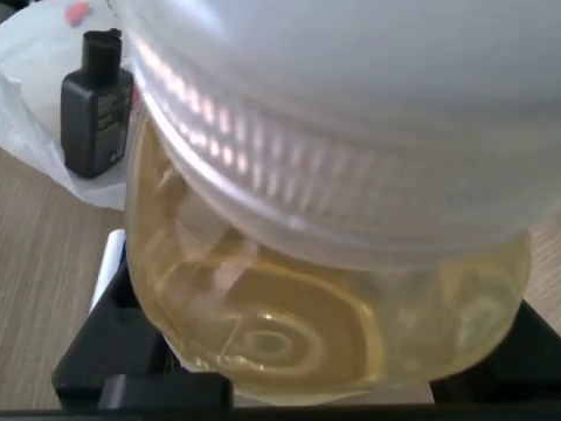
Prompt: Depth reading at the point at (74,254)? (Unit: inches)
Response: 12.4

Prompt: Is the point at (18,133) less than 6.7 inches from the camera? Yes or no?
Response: No.

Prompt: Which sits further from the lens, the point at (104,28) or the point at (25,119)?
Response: point at (104,28)

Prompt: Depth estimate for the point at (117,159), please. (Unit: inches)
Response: 15.1

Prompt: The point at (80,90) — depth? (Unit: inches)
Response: 12.7

